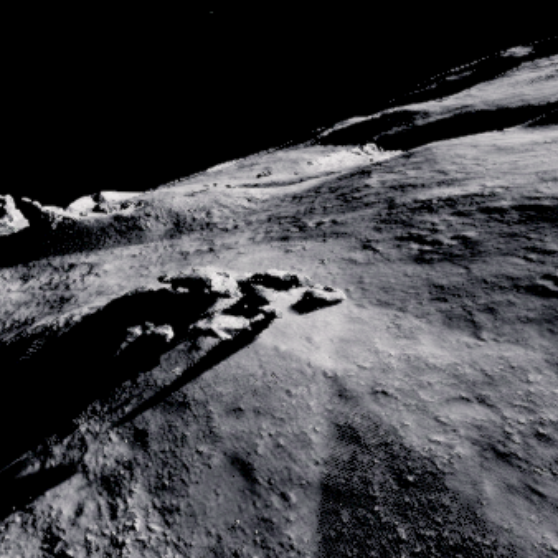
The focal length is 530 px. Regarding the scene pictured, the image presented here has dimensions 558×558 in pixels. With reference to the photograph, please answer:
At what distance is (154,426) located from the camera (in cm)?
1130

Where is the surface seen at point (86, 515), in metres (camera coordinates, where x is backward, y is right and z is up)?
(-9.43, -3.27, -3.88)

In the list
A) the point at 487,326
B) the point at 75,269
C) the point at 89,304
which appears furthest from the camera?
the point at 75,269

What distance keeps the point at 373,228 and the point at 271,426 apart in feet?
39.6

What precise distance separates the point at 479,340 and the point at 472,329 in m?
0.54

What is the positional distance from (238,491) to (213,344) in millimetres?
4570

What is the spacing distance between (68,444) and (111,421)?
3.18 feet

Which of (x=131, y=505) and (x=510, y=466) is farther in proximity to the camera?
(x=131, y=505)

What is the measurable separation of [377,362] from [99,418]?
6.03 metres

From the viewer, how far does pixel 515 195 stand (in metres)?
19.7

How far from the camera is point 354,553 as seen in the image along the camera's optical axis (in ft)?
26.6

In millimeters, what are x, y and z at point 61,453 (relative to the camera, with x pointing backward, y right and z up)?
(-10891, -4352, -3381)

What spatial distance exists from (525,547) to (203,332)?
6.50 metres

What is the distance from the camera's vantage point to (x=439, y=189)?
79.5 ft

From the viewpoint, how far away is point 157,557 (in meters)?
8.66

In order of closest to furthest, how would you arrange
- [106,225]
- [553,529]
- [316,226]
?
[553,529] → [316,226] → [106,225]

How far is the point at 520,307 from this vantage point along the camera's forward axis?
12.4 meters

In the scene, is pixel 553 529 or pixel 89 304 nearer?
pixel 553 529

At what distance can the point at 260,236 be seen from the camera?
26.9 m

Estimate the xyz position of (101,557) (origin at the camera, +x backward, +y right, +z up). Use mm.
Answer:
(-8698, -2750, -4135)

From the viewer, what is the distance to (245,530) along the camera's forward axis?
883 cm

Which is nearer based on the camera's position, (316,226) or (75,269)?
(316,226)

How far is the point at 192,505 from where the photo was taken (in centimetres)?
942
